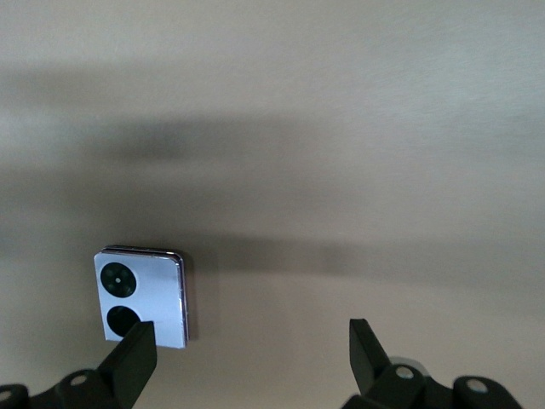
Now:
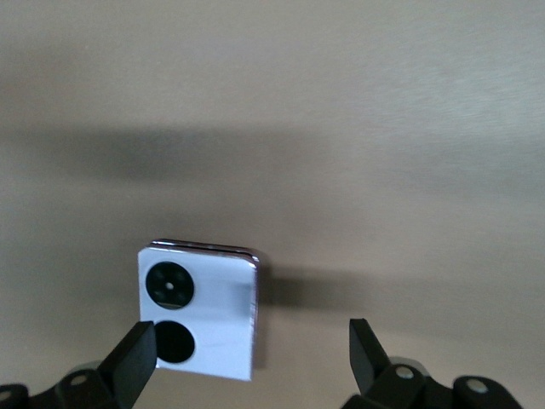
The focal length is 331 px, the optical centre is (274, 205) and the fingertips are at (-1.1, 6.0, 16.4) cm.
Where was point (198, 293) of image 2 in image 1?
[139, 285]
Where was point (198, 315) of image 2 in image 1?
[141, 301]
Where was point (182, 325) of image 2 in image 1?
[130, 309]
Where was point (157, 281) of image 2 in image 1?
[109, 277]
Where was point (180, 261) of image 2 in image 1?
[124, 261]
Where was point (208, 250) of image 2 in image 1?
[145, 252]
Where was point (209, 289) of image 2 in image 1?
[147, 281]
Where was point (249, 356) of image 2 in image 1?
[182, 330]
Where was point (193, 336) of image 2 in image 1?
[139, 316]
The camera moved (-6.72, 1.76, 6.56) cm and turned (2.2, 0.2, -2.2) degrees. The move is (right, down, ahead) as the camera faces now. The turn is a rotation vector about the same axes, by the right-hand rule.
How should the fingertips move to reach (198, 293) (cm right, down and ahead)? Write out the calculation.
Same point in image 1: (139, 285)
Lens distortion: small
Without the rotation = (139, 285) rotated by (-2.2, -0.2, 2.2) degrees = (133, 293)
Shift in x = 133 − 198 = -65 px
Pixels from centre = 133 − 274 = -141 px
Depth = (focal length × move right − pixels from centre × move ahead) ÷ shift = (331 × (-6.72) − (-141) × 6.56) ÷ (-65) = (-2224.32 − (-924.96)) ÷ (-65) = -1299.36 ÷ (-65) = 20.0 cm
Right of the camera = (x − centre x) × depth ÷ focal length = (198 − 274) × 20.0 ÷ 331 = -4.6 cm
Down from the camera = (y − centre y) × depth ÷ focal length = (293 − 205) × 20.0 ÷ 331 = 5.3 cm
Offset = (right, down, depth) − fingertips = (-4.6, 5.3, 20.0) − (-1.1, 6.0, 16.4) = (-3.5, -0.7, 3.6) cm
If I closed now, would that point be between the fingertips? no
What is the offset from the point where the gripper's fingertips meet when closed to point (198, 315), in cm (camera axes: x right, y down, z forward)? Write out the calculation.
Same point in image 1: (141, 301)
Lens distortion: small
Without the rotation = (141, 301) rotated by (-2.2, -0.2, 2.2) degrees = (134, 310)
Shift in x = 134 − 198 = -64 px
Pixels from centre = 134 − 274 = -140 px
Depth = (focal length × move right − pixels from centre × move ahead) ÷ shift = (331 × (-6.72) − (-140) × 6.56) ÷ (-64) = (-2224.32 − (-918.4)) ÷ (-64) = -1305.92 ÷ (-64) = 20.4 cm
Right of the camera = (x − centre x) × depth ÷ focal length = (198 − 274) × 20.4 ÷ 331 = -4.7 cm
Down from the camera = (y − centre y) × depth ÷ focal length = (315 − 205) × 20.4 ÷ 331 = 6.8 cm
Offset = (right, down, depth) − fingertips = (-4.7, 6.8, 20.4) − (-1.1, 6.0, 16.4) = (-3.6, 0.8, 4.0) cm
If I closed now, would that point be between the fingertips? no
